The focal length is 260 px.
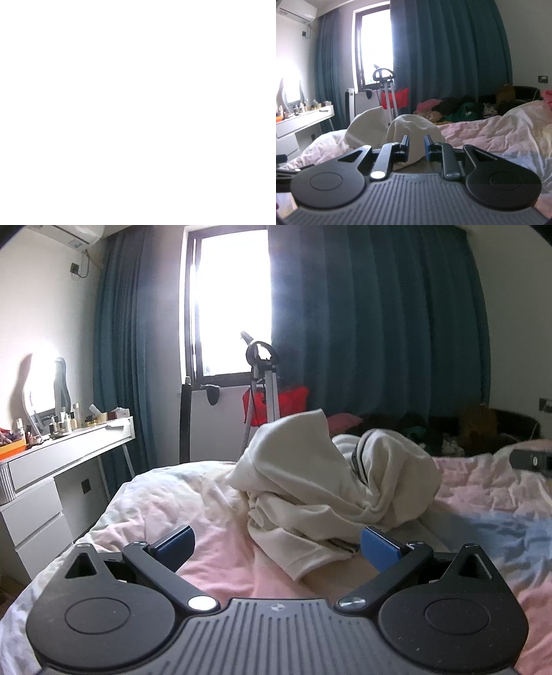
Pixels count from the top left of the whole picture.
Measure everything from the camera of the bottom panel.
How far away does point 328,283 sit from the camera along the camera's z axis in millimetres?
1392

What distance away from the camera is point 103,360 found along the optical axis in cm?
152.2

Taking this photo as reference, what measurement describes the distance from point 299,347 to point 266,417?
61.0 cm

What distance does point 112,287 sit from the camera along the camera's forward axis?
1.344 meters

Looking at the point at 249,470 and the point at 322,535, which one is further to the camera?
the point at 249,470

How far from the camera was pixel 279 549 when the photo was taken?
33.8 cm

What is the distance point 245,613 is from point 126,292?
223.0 cm

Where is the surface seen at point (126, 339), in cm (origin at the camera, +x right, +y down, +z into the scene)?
(-112.4, -94.0, 151.1)

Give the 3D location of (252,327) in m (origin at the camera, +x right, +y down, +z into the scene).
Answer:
(-0.184, -0.991, 1.656)

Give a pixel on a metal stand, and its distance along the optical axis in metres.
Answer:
(270,395), 1.174 metres

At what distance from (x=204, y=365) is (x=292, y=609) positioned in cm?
198.4

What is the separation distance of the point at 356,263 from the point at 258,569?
1922mm

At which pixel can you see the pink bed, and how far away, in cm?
(214, 536), 41.3 cm

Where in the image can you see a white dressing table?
(66, 453)

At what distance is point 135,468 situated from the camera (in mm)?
1727

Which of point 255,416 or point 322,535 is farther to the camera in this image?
point 255,416

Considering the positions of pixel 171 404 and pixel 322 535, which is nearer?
pixel 322 535

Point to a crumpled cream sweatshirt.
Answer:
[331, 488]

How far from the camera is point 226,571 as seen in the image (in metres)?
0.340

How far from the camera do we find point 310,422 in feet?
1.637

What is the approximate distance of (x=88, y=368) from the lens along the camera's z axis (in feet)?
4.893
